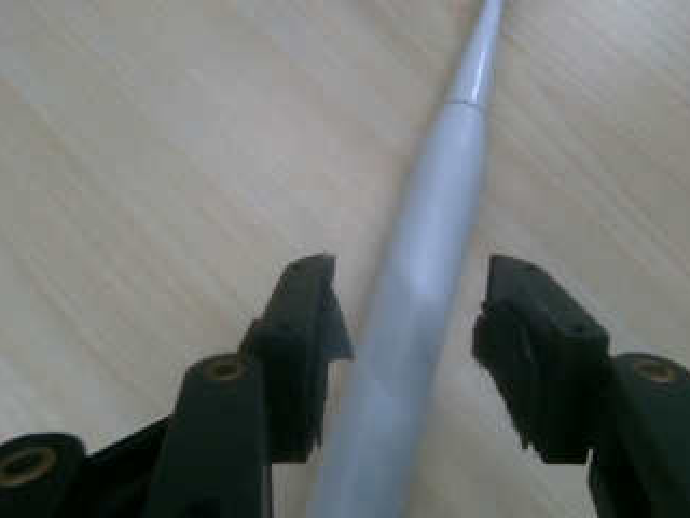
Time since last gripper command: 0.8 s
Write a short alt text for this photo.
Black gripper jaws around a pale, tapered rod

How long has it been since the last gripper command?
It has been 0.8 seconds since the last gripper command.

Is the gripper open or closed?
Open

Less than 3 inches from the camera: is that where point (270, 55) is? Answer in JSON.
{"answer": false}

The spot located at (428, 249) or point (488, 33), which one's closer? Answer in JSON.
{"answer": "spot located at (428, 249)"}

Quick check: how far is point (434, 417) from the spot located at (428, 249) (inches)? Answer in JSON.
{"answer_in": 2.2}

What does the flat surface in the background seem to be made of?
Wood or wood-look laminate

